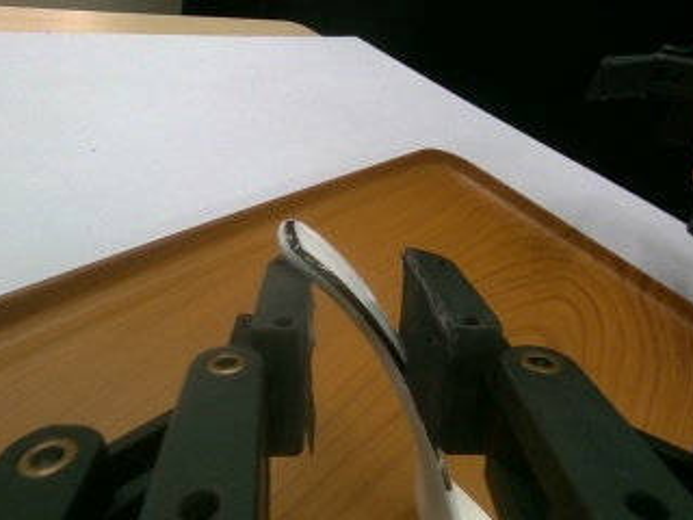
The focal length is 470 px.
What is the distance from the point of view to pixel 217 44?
1.376 ft

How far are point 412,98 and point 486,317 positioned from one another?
46.0 centimetres

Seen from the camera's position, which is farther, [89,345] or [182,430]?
[89,345]

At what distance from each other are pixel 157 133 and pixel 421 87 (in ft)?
1.180

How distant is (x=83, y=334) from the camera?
0.503ft

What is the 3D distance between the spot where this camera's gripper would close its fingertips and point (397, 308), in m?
0.116

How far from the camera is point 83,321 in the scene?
157 mm

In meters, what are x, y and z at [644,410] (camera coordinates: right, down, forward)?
(0.144, 0.073, 0.237)

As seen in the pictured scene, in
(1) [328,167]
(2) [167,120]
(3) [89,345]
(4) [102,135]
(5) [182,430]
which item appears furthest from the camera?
(1) [328,167]

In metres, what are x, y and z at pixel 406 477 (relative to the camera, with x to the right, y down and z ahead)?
(0.020, 0.074, 0.160)

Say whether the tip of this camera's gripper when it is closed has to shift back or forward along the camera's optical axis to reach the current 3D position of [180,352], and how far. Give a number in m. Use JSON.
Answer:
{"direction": "forward", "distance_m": 0.050}

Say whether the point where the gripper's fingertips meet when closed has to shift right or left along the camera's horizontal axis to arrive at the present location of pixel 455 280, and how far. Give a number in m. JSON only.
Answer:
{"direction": "right", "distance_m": 0.020}

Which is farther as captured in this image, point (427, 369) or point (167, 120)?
point (167, 120)

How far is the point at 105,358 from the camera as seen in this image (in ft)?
0.493

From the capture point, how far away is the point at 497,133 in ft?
1.683

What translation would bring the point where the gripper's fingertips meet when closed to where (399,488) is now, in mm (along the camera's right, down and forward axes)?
(16, 68, 43)

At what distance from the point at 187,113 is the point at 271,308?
0.264 metres

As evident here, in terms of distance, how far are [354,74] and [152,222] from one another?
0.342 metres

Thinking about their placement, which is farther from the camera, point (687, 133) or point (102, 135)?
point (687, 133)

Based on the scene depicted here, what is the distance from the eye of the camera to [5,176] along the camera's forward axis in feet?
0.656

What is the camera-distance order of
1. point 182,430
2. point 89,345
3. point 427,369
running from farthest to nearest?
point 89,345 > point 427,369 > point 182,430

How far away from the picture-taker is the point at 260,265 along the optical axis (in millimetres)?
214

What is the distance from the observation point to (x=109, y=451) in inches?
2.38

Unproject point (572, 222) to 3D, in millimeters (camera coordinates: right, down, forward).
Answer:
(185, -31, 399)

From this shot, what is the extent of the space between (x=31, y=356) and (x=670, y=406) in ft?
0.936

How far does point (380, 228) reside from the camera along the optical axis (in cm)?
27.7

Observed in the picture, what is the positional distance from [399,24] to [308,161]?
107.4cm
